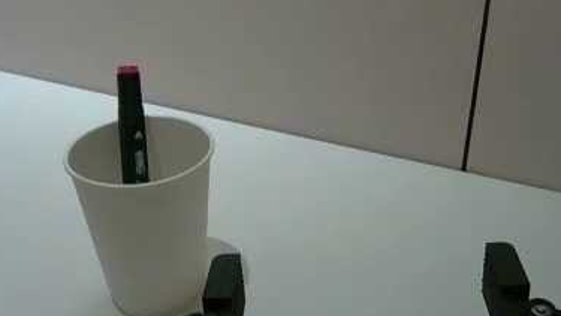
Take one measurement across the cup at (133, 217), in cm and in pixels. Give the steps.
Real size ≈ 7.3 cm
Endpoints: (84, 217), (207, 217)
Size in pixels = 207 - 84 = 123 px
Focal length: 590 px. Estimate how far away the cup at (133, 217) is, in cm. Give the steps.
Distance from the camera = focal length × real size / size in pixels = 590 × 7.3 / 123 = 35.0 cm
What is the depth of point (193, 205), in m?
0.364
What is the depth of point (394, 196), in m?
0.525
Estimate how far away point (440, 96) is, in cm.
54.8
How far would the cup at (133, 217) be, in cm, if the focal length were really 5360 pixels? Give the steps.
Distance from the camera = focal length × real size / size in pixels = 5360 × 7.3 / 123 = 318.1 cm
